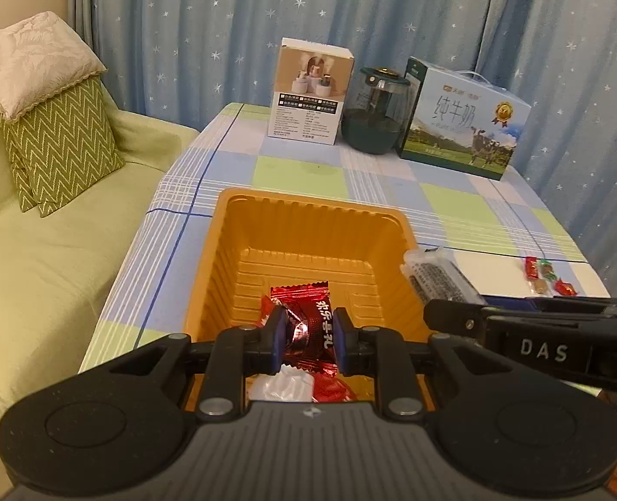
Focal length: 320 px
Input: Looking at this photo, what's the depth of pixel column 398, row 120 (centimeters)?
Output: 58.5
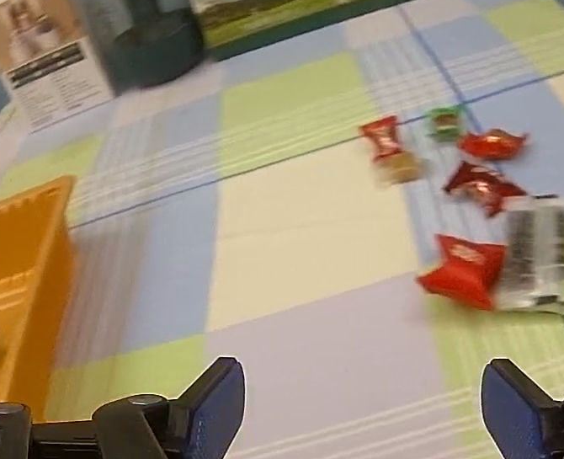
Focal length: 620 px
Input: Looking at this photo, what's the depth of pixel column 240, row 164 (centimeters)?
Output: 56.2
